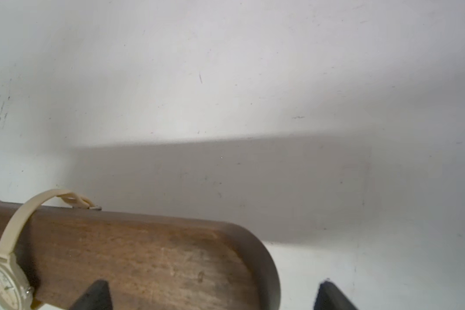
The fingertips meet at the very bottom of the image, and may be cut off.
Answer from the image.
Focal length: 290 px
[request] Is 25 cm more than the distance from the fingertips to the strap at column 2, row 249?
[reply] Yes
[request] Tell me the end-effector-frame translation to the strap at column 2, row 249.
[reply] Left by 12.1 cm, down by 4.7 cm, forward by 6.1 cm
